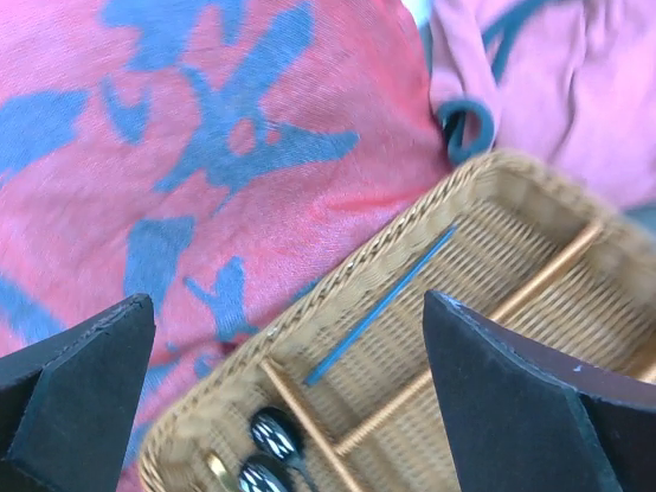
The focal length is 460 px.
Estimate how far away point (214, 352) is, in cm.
37.2
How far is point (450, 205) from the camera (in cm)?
39.2
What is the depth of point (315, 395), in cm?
38.9
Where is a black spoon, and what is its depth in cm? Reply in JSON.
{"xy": [275, 433], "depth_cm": 36.0}
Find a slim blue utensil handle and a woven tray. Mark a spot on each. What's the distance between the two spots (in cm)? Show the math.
Slim blue utensil handle: at (357, 331), depth ≈ 39.6 cm
Woven tray: at (518, 213), depth ≈ 40.6 cm
Difference across the image ≈ 17.6 cm
Depth difference = 40.6 - 39.6 = 1.0 cm
Distance = √(difference across the image² + depth difference²) = √(17.6² + 1.0²) = 17.6 cm
